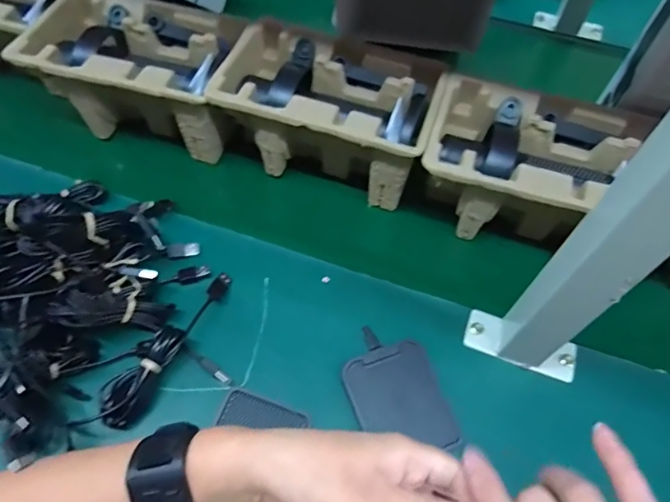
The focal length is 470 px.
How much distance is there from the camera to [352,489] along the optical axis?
0.761ft

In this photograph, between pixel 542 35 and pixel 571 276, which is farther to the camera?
pixel 542 35

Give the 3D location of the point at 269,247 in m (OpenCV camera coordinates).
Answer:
(-0.068, -0.004, 0.495)

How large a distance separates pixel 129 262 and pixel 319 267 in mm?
181

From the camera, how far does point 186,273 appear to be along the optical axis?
47.2cm

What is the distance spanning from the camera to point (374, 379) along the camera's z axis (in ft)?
1.35

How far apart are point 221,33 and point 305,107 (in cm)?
17.1

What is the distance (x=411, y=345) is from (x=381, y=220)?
7.50 inches

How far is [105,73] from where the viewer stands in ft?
1.55

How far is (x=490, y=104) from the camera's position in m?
0.49

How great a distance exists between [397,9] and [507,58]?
0.673 feet

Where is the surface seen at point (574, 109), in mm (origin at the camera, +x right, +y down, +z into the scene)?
(243, -144, 482)

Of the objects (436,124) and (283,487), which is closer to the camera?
(283,487)

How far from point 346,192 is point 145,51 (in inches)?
11.16

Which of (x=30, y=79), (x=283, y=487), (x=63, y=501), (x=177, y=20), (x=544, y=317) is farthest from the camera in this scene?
(x=30, y=79)

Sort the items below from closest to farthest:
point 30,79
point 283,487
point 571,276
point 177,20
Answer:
1. point 283,487
2. point 571,276
3. point 177,20
4. point 30,79

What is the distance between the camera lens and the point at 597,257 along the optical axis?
286 millimetres

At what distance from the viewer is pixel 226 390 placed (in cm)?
41.0

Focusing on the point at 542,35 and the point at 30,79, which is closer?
the point at 30,79

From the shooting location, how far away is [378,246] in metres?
0.59

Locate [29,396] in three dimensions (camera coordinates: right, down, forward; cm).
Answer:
(-24.2, 11.5, 37.4)

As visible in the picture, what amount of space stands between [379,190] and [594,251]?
255 millimetres

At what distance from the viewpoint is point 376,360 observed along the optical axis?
1.379ft
